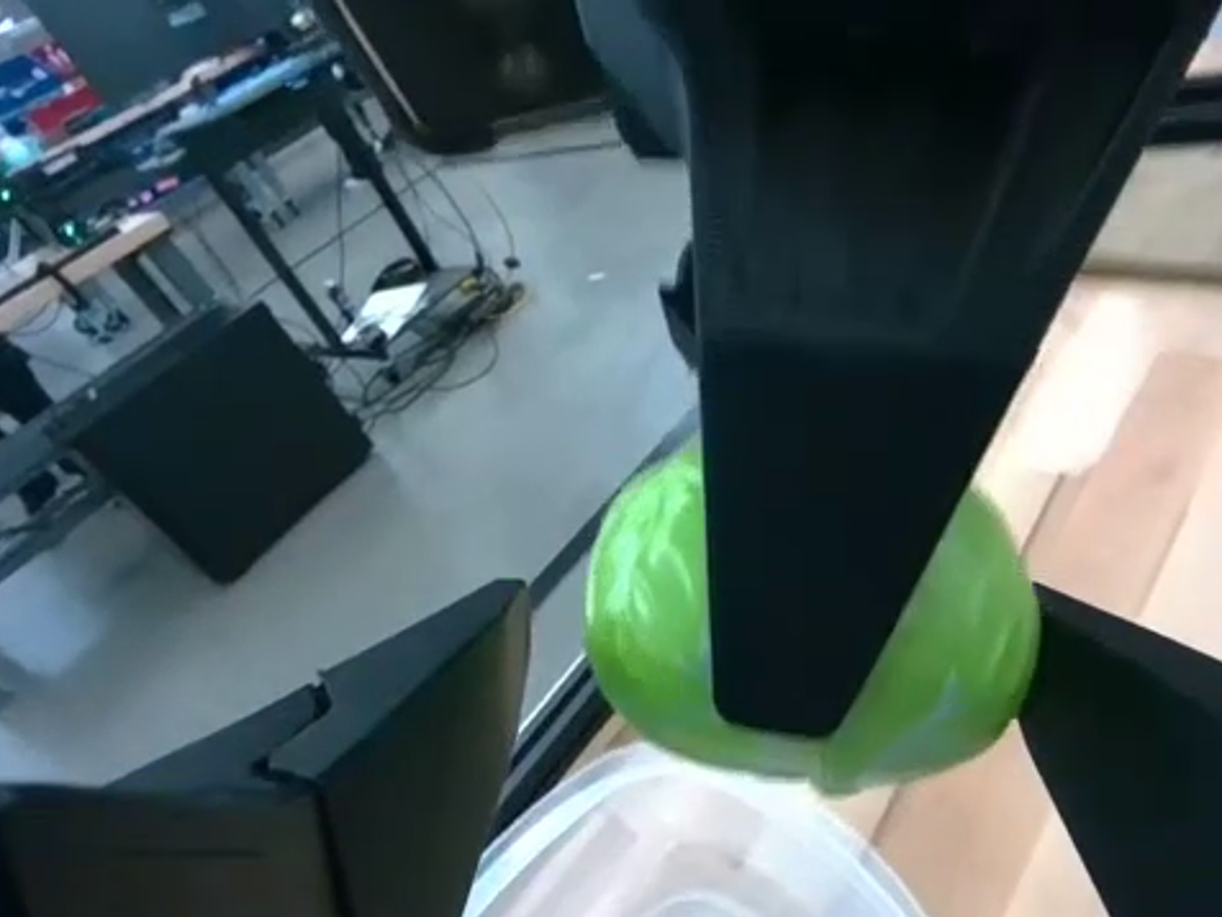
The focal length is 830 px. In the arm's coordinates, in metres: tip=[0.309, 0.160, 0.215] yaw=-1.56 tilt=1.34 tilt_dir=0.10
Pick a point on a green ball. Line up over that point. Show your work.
Green ball: at (943, 694)
Where the gripper would land: (766, 615)
Gap right in the picture ≈ 0.019 m
Gap up in the picture ≈ -0.022 m
Picture right, in the arm's axes = (cos(yaw), sin(yaw)) = (cos(-1.56), sin(-1.56)) = (0.011, -1.000)
Picture up, in the arm's axes = (-sin(yaw), cos(yaw)) = (1.000, 0.011)
Move = gap right · picture right + gap up · picture up = 0.019 · (0.011, -1.000) + (-0.022) · (1.000, 0.011) = (-0.022, -0.019) m
New position = tip + move = (0.309, 0.160) + (-0.022, -0.019) = (0.287, 0.141) m
Distance to move = √((-0.022)² + (-0.019)²) = 0.029 m
Already lined up (within 0.02 m)? 0.029 ≥ 0.02, so no
